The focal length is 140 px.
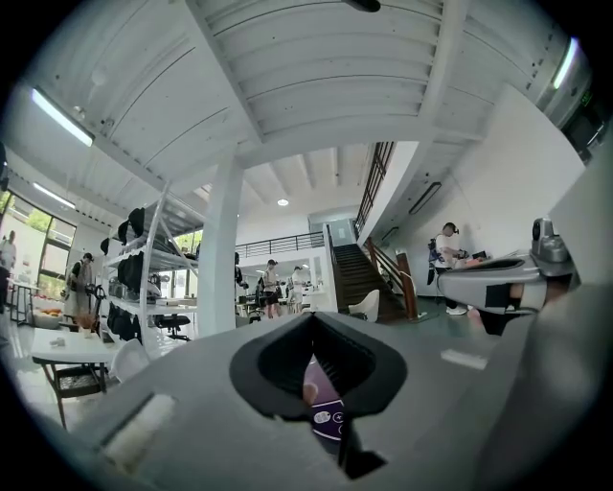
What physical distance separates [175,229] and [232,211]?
0.738 m

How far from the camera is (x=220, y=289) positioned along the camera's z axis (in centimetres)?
101.5

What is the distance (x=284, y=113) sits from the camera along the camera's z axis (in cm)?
124.5

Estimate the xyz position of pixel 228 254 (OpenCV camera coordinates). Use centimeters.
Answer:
(-71.5, 12.0, 118.6)

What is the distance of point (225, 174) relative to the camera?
133.0 cm

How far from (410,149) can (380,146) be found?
127.2 centimetres

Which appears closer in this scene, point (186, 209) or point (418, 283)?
point (186, 209)

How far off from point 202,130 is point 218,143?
0.846 feet

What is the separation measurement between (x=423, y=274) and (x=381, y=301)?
4.693 ft

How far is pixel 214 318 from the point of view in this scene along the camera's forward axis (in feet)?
2.894

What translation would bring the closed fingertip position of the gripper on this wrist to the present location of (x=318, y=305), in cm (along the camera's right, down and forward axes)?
(19.9, 131.8, 280.8)

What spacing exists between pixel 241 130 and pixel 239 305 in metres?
2.450

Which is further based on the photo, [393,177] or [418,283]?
[418,283]

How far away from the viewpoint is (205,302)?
0.931 metres

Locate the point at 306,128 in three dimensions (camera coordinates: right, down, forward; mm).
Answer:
(-20, -1260, 1367)

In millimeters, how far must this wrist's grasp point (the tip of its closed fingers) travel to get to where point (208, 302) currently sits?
1203

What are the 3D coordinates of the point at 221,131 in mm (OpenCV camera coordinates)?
(-1022, -1285, 1301)

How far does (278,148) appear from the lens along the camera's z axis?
4.667ft

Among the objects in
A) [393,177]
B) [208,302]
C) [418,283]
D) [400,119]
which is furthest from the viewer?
[418,283]

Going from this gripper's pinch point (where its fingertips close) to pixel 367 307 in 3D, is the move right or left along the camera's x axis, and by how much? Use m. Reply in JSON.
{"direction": "right", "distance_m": 0.532}

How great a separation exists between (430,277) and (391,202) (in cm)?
186.2

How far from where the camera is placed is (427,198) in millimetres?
2365

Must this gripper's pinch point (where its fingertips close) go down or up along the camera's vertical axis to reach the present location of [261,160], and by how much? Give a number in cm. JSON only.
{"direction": "up", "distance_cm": 101.2}

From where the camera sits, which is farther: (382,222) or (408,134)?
(382,222)

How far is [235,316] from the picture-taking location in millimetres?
1093

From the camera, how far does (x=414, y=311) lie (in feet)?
7.408

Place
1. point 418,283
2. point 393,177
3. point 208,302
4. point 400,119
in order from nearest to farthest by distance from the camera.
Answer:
point 208,302 < point 400,119 < point 393,177 < point 418,283
